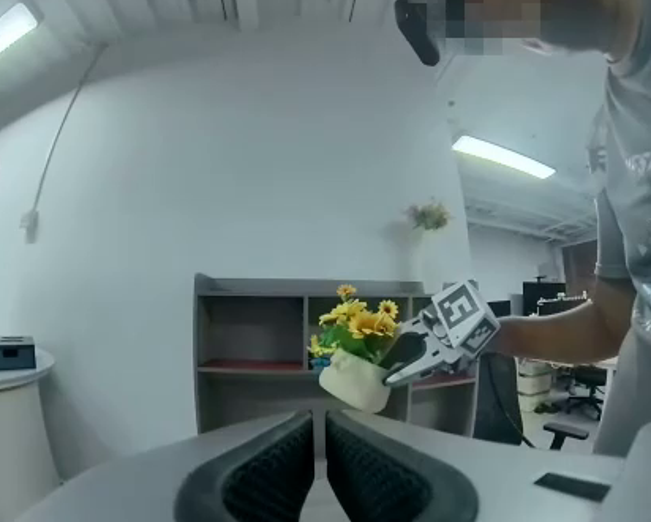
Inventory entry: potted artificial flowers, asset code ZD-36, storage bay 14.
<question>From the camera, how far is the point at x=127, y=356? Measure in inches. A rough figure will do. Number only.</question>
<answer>25</answer>
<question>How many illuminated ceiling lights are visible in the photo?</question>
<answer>There are two illuminated ceiling lights visible.</answer>
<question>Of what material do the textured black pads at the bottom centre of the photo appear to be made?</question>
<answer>Rubber or a similar material</answer>
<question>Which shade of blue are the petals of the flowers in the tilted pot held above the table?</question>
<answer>The petals are not blue; they are yellow.</answer>
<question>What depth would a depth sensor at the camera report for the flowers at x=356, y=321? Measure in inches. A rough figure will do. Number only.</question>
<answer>15</answer>
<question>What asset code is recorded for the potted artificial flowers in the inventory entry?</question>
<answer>ZD-36</answer>
